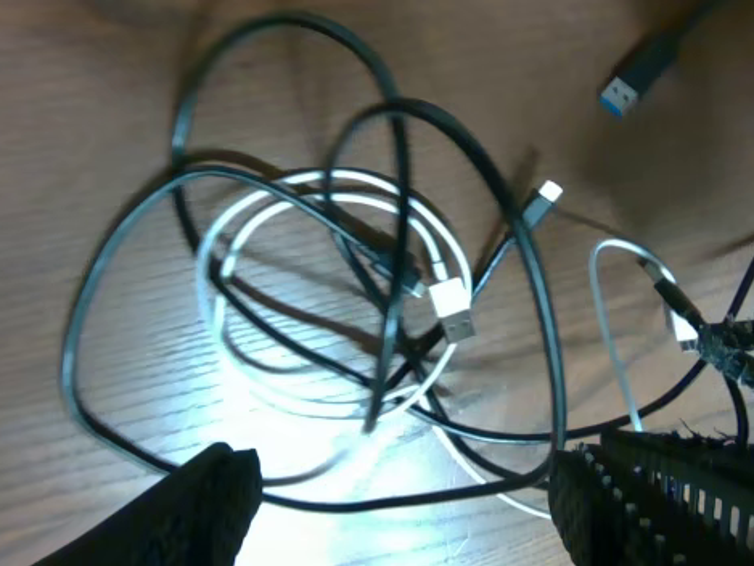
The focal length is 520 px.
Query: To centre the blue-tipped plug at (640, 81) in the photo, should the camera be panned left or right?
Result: right
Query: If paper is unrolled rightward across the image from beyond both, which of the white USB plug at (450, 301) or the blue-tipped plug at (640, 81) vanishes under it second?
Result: the blue-tipped plug
